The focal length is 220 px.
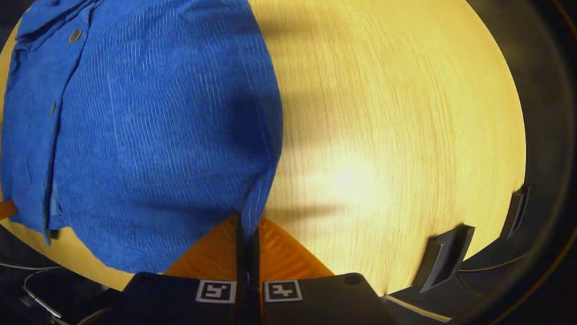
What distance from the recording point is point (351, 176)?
0.151m

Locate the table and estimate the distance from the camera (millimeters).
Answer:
(385, 93), 153 millimeters

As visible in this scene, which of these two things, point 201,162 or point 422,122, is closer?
point 201,162

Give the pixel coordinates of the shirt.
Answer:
[148, 115]

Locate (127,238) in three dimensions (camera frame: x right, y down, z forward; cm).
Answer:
(-12.2, 7.5, 12.8)

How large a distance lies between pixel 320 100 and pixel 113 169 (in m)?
0.166

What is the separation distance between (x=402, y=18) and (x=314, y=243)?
25.1cm

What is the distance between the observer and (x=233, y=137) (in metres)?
0.132

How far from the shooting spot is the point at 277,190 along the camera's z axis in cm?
14.8

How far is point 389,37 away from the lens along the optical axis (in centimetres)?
15.3

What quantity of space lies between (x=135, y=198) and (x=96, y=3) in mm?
292

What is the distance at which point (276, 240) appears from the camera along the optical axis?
11.4 cm

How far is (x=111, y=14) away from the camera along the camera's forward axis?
0.122 metres

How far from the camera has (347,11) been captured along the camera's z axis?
0.492ft

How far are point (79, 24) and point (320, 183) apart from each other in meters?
0.339

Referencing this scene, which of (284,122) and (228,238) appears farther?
(284,122)

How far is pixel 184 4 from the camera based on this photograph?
0.408 feet

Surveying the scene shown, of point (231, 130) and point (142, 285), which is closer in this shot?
point (142, 285)

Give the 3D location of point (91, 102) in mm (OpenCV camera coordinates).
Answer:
(-162, -54, 119)
